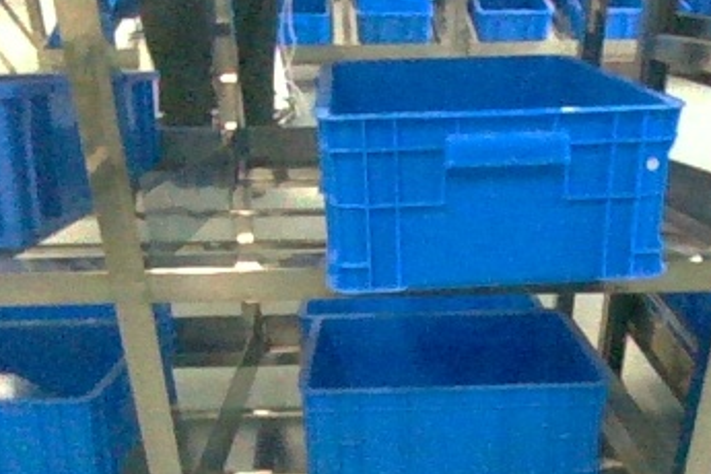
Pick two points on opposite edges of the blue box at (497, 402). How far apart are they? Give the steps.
Physical size: about 40.3 cm
Edges: (304, 407), (605, 400)
Apparent size = sqrt((605 - 304)^2 + (407 - 400)^2) = 301 px
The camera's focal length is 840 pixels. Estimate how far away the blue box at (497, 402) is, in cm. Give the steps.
Distance = focal length * physical size / apparent size = 840 * 40.3 / 301 = 112.5 cm
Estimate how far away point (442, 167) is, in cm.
71.3
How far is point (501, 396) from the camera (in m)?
1.12
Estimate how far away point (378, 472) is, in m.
1.16
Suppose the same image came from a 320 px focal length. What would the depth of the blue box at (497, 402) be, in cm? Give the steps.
Distance = focal length * physical size / apparent size = 320 * 40.3 / 301 = 42.8 cm
